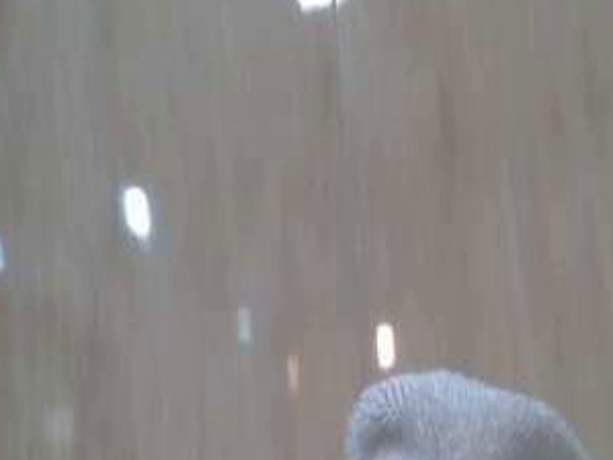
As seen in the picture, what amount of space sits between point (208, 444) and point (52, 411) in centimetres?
9.2

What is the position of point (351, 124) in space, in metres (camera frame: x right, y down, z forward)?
(0.028, -0.045, 0.388)

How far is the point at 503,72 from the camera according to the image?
1.214 ft

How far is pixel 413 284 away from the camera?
345 mm

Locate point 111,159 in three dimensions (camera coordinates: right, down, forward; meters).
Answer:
(-0.115, -0.031, 0.427)

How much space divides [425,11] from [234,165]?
13.1 cm

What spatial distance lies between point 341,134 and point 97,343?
0.534ft

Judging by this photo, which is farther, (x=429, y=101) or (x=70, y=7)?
(x=70, y=7)

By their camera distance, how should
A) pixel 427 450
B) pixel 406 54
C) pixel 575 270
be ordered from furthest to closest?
pixel 406 54, pixel 575 270, pixel 427 450

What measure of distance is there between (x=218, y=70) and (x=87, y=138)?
87 millimetres

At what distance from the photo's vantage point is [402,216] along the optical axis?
359 mm

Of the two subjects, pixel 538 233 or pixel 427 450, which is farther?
pixel 538 233

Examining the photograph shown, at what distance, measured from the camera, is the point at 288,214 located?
1.250 feet

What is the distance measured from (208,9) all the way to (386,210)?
0.163 m

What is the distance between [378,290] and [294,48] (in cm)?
13.2

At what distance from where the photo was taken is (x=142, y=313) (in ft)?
1.266

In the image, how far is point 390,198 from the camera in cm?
36.5

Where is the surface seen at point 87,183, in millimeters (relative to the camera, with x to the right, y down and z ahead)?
(-129, -19, 425)

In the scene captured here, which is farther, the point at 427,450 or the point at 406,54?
the point at 406,54

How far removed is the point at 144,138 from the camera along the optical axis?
426mm

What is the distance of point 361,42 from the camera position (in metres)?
0.403

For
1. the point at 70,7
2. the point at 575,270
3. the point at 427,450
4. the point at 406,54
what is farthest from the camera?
the point at 70,7

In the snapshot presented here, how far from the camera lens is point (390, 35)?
0.399 m
